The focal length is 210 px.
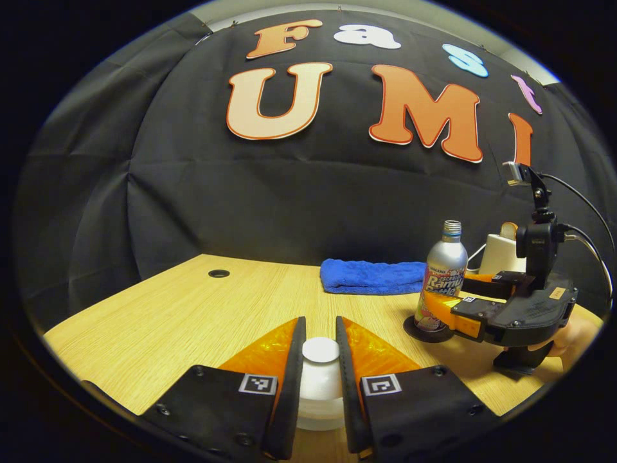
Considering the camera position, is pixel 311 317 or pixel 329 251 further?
pixel 329 251

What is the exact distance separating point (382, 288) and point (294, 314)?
0.223 metres

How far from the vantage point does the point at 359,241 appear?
0.594m

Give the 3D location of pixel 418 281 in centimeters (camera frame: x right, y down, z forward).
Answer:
(28.6, 14.8, 47.0)

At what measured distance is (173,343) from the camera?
21.0cm

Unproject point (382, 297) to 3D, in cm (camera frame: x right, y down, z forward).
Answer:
(17.1, 17.3, 43.2)

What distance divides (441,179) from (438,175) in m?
0.015

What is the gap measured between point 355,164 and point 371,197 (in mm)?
113

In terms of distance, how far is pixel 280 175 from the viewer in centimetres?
57.0

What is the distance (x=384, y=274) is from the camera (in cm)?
50.6

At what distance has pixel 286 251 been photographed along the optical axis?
2.112ft

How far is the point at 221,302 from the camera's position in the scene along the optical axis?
37.4cm

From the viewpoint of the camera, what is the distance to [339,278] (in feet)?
1.586

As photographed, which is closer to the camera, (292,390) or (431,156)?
(292,390)

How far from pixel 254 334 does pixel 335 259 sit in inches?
15.48

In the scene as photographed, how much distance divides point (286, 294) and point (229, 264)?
26.6 cm

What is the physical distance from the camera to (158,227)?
1.924 feet

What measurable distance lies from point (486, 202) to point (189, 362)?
82.9 cm

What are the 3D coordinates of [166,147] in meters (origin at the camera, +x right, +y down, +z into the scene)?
(-0.485, -0.323, 0.518)

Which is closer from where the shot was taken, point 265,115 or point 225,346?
point 225,346

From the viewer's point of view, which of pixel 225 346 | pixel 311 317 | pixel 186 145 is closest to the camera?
pixel 225 346

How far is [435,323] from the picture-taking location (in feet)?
0.848

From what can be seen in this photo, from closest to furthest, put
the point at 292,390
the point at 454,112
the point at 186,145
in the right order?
the point at 292,390 → the point at 454,112 → the point at 186,145
